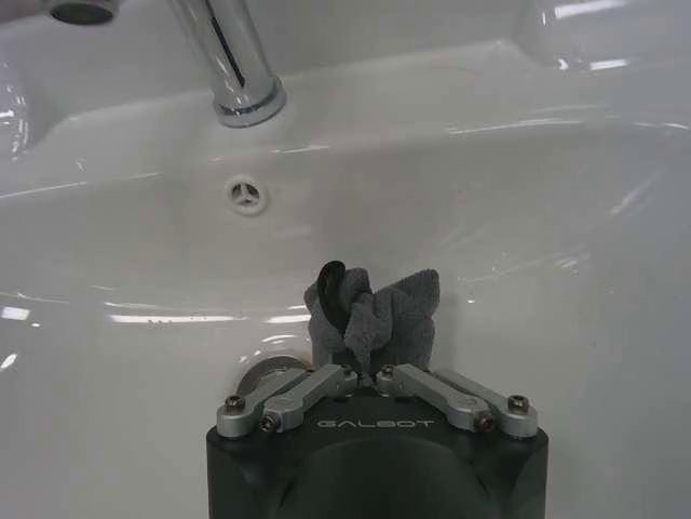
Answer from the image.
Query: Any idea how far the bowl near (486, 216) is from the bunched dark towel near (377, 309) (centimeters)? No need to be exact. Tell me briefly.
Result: Between the bowl near (486, 216) and the bunched dark towel near (377, 309), the distance is 9 centimeters.
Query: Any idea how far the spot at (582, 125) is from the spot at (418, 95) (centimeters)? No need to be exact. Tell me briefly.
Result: Between the spot at (582, 125) and the spot at (418, 95), the distance is 10 centimeters.
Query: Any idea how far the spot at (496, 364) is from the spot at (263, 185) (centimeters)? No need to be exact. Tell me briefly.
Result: Between the spot at (496, 364) and the spot at (263, 185), the distance is 18 centimeters.
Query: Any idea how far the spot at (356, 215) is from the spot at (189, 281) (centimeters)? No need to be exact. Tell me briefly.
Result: Between the spot at (356, 215) and the spot at (189, 281), the distance is 14 centimeters.
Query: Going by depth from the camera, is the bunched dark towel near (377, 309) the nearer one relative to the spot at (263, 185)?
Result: yes
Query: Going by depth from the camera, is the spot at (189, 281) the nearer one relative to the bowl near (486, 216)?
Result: no
